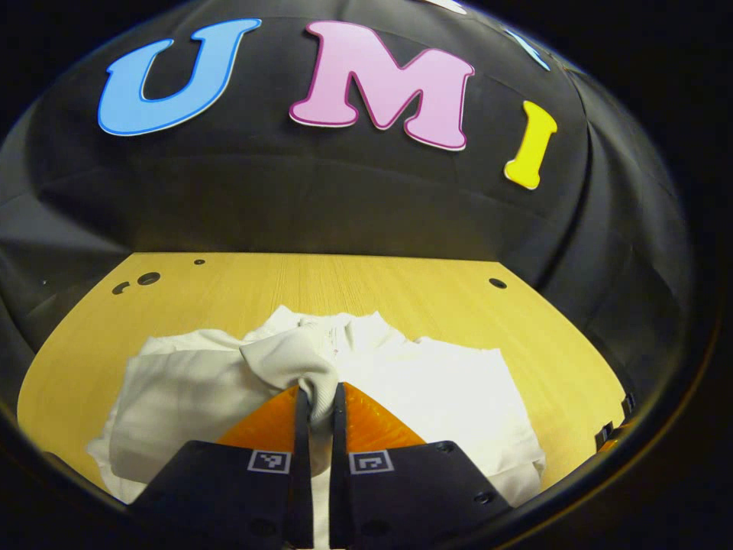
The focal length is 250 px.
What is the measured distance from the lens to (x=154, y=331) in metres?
0.25

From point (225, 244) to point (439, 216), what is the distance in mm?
495

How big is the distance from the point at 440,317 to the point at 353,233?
270 millimetres

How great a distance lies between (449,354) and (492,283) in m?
0.36

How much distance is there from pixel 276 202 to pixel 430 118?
357 millimetres

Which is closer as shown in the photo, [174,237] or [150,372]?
[150,372]

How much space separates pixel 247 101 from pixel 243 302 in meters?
0.40

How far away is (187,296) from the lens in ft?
1.12

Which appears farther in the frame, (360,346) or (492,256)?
(492,256)

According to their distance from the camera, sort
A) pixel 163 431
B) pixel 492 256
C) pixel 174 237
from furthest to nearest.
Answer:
pixel 492 256, pixel 174 237, pixel 163 431

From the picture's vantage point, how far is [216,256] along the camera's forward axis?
1.579 feet

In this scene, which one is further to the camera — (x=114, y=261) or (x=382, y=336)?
(x=114, y=261)

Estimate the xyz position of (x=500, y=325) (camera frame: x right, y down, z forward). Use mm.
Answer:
(270, 107, 424)

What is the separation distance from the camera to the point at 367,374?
0.25 m

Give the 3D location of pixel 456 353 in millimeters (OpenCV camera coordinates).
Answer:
(130, 121, 312)

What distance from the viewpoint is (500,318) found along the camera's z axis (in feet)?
1.46

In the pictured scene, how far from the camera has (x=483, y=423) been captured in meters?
0.21

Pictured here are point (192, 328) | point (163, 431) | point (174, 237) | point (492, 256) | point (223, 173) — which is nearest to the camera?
point (163, 431)

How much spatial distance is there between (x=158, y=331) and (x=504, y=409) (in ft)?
1.64

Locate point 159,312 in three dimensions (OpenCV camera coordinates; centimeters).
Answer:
(-33.0, 6.9, 28.7)

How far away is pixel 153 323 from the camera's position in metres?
0.26

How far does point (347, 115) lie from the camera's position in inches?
13.06

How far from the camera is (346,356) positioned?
283 millimetres
